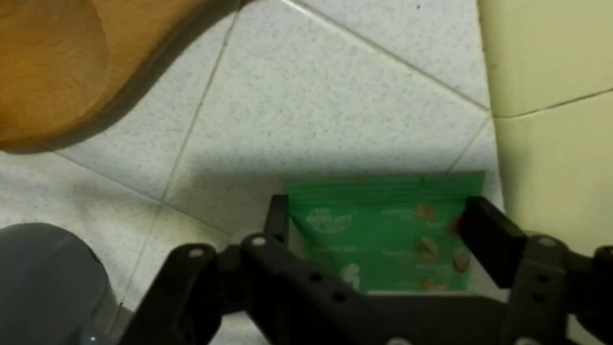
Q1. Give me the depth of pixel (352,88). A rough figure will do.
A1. 15 centimeters.

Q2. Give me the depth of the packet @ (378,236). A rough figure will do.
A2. 15 centimeters.

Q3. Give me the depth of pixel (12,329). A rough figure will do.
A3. 14 centimeters.

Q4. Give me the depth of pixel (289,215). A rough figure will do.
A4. 16 centimeters.

